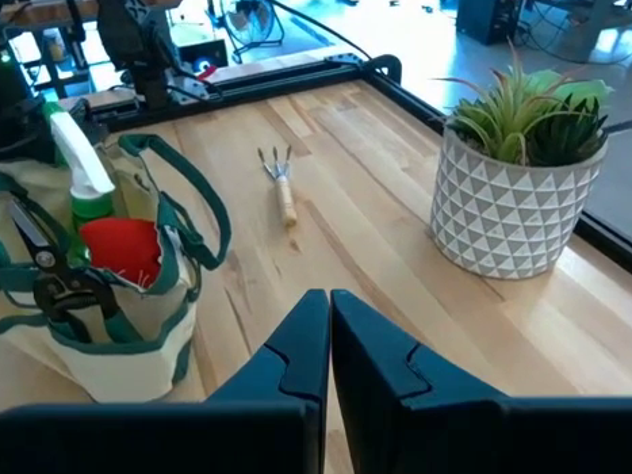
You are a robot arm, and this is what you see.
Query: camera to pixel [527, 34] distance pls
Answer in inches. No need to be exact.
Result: 127 inches.
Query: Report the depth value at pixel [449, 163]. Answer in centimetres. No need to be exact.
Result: 40 centimetres.
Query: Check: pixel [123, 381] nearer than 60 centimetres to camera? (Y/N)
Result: Y.
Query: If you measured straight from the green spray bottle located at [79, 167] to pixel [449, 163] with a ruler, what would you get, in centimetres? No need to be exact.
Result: 30 centimetres.
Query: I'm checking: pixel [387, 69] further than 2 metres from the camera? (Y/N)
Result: N.
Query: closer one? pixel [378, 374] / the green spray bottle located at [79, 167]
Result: Pixel [378, 374].
